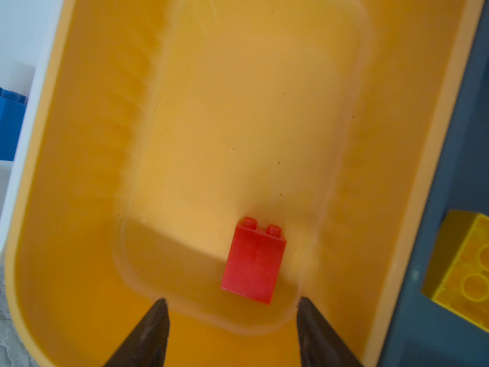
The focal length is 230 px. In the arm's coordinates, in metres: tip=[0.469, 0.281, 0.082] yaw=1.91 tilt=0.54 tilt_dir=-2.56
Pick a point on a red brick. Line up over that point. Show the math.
Red brick: at (253, 264)
Where the gripper would land: (238, 274)
Gap right in the picture ~ 0.009 m
Gap up in the picture ~ 0.005 m
Picture right, in the arm's axes = (cos(yaw), sin(yaw)) = (cos(1.91), sin(1.91)) = (-0.333, 0.943)
Picture up, in the arm's axes = (-sin(yaw), cos(yaw)) = (-0.943, -0.333)
Move = gap right * picture right + gap up * picture up = 0.009 * (-0.333, 0.943) + 0.005 * (-0.943, -0.333) = (-0.008, 0.007) m
New position = tip + move = (0.469, 0.281) + (-0.008, 0.007) = (0.461, 0.288) m
Distance to move = sqrt((-0.008)**2 + 0.007**2) = 0.011 m
Lined up already (within 0.02 m)? 0.011 < 0.02, so yes
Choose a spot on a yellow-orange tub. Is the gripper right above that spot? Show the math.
Yellow-orange tub: at (81, 194)
Where the gripper would land: (238, 274)
Gap right in the picture ~ -0.089 m
Gap up in the picture ~ 0.045 m
Picture right, in the arm's axes = (cos(yaw), sin(yaw)) = (cos(1.91), sin(1.91)) = (-0.333, 0.943)
Picture up, in the arm's axes = (-sin(yaw), cos(yaw)) = (-0.943, -0.333)
Move = gap right * picture right + gap up * picture up = -0.089 * (-0.333, 0.943) + 0.045 * (-0.943, -0.333) = (-0.013, -0.099) m
New position = tip + move = (0.469, 0.281) + (-0.013, -0.099) = (0.456, 0.182) m
Distance to move = sqrt((-0.013)**2 + (-0.099)**2) = 0.100 m
Lined up (within 0.02 m)? 0.100 >= 0.02, so no
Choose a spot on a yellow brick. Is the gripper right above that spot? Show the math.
Yellow brick: at (483, 271)
Where the gripper would land: (238, 274)
Gap right in the picture ~ 0.126 m
Gap up in the picture ~ 0.008 m
Picture right, in the arm's axes = (cos(yaw), sin(yaw)) = (cos(1.91), sin(1.91)) = (-0.333, 0.943)
Picture up, in the arm's axes = (-sin(yaw), cos(yaw)) = (-0.943, -0.333)
Move = gap right * picture right + gap up * picture up = 0.126 * (-0.333, 0.943) + 0.008 * (-0.943, -0.333) = (-0.050, 0.116) m
New position = tip + move = (0.469, 0.281) + (-0.050, 0.116) = (0.419, 0.397) m
Distance to move = sqrt((-0.050)**2 + 0.116**2) = 0.126 m
Lined up (within 0.02 m)? 0.126 >= 0.02, so no
